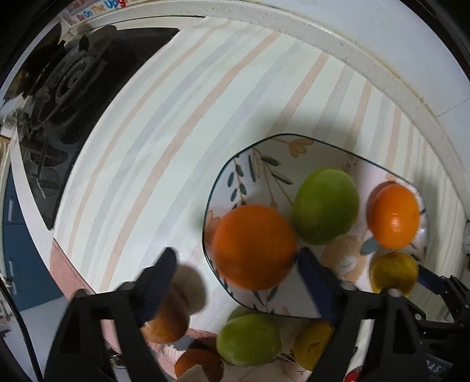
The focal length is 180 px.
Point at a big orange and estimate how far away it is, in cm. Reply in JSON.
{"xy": [254, 246], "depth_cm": 10.8}
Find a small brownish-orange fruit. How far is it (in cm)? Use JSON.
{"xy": [167, 319], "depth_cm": 11.3}
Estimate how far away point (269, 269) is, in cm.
10.9
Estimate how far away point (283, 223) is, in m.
0.12
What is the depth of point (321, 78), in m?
0.18
